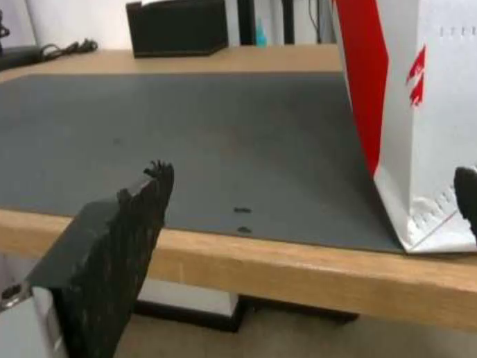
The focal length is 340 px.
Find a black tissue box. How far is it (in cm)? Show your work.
Location: (183, 27)
Endpoints: (130, 32), (226, 24)
Size in pixels = √((226 − 130)² + (32 − 24)²) = 96 px
True size ≈ 22.9 cm
Depth = focal length × true size ÷ size in pixels = 340 × 22.9 ÷ 96 = 81.1 cm
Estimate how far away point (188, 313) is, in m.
1.248
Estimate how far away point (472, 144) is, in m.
0.206
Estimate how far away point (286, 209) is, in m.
0.283
